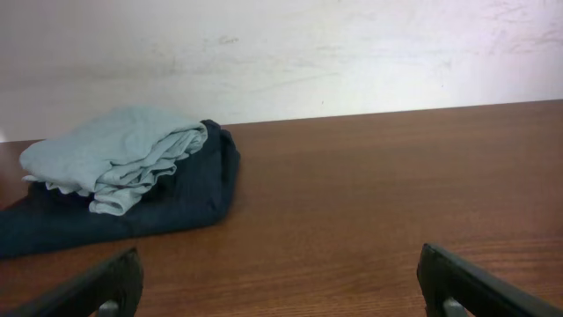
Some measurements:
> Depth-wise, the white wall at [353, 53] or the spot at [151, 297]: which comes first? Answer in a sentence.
Looking at the white wall at [353, 53] and the spot at [151, 297], what sits nearer the lens is the spot at [151, 297].
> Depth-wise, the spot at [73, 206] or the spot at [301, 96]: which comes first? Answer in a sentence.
Looking at the spot at [73, 206] and the spot at [301, 96], what sits nearer the lens is the spot at [73, 206].
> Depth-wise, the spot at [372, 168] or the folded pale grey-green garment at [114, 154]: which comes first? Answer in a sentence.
Looking at the spot at [372, 168] and the folded pale grey-green garment at [114, 154], what sits nearer the lens is the folded pale grey-green garment at [114, 154].
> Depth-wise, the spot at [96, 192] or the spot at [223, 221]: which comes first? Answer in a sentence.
Looking at the spot at [96, 192] and the spot at [223, 221], what sits nearer the lens is the spot at [96, 192].
